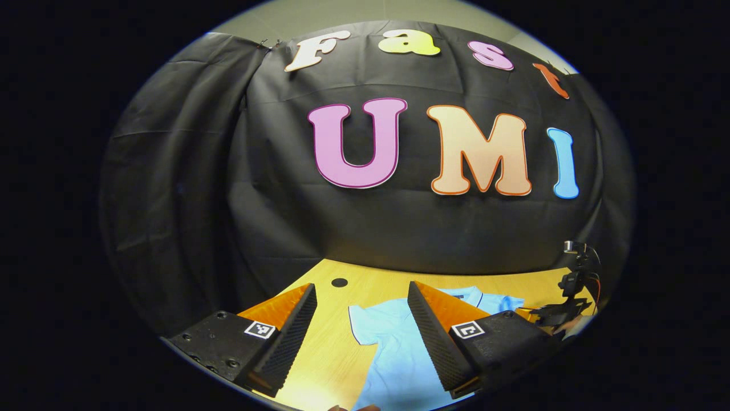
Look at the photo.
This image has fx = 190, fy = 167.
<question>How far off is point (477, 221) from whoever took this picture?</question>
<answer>Approximately 458 mm</answer>
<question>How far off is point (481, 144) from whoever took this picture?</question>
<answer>Approximately 405 mm</answer>
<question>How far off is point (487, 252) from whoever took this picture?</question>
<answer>Approximately 469 mm</answer>
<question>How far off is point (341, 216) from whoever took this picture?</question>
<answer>Approximately 567 mm</answer>
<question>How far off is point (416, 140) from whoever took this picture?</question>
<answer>Approximately 455 mm</answer>
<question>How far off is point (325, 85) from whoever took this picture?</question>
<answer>Approximately 497 mm</answer>
